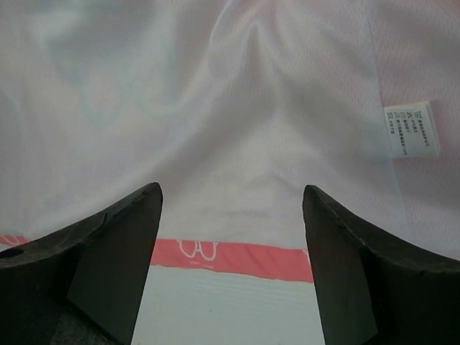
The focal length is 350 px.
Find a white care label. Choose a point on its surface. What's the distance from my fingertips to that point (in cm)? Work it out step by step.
Where the fingertips would meet: at (230, 192), depth ≈ 14.9 cm
White care label: at (411, 131), depth ≈ 16.8 cm
Ahead = object depth - fingertip depth = 16.8 - 14.9 = 1.9 cm
Right of the fingertips ≈ 8.7 cm
Down from the fingertips ≈ -2.7 cm
Distance = sqrt(ahead^2 + right^2 + down^2) = sqrt(1.9^2 + 8.7^2 + (-2.7)^2) = 9.3 cm
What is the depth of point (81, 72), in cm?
25.8
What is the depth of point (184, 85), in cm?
22.7
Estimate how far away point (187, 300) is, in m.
0.288
